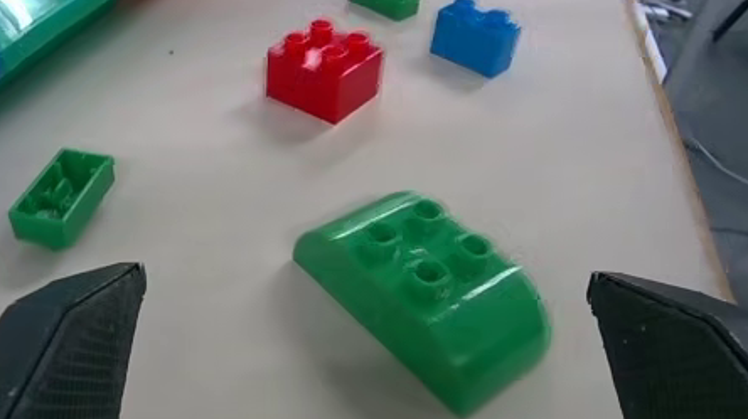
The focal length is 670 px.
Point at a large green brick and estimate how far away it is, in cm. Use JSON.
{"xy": [427, 293], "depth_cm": 14.9}
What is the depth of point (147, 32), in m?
0.28
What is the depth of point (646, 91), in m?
0.27
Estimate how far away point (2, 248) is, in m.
0.18
